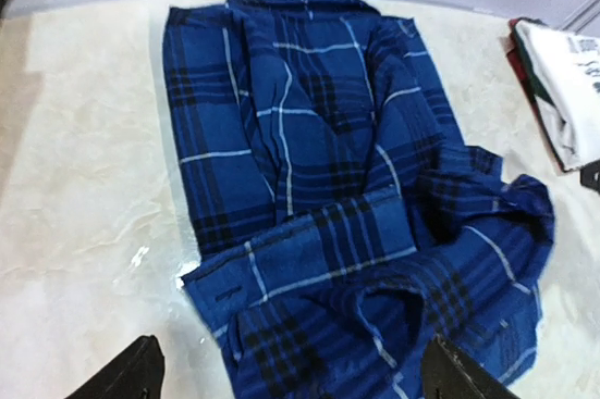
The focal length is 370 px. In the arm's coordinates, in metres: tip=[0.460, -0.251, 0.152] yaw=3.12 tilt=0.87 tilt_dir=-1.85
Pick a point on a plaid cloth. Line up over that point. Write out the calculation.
Plaid cloth: at (360, 234)
Spot straight below the gripper: (235, 338)
Gap right in the picture ≈ 0.077 m
Gap up in the picture ≈ 0.065 m
Picture right, in the arm's axes = (cos(yaw), sin(yaw)) = (cos(3.12), sin(3.12)) = (-1.000, 0.022)
Picture up, in the arm's axes = (-sin(yaw), cos(yaw)) = (-0.022, -1.000)
Move = gap right · picture right + gap up · picture up = 0.077 · (-1.000, 0.022) + 0.065 · (-0.022, -1.000) = (-0.078, -0.063) m
Target = tip + move = (0.460, -0.251) + (-0.078, -0.063) = (0.382, -0.314) m
Length of the move = √((-0.078)² + (-0.063)²) = 0.100 m
Lined up to begin with (within 0.02 m)? 0.100 ≥ 0.02, so no
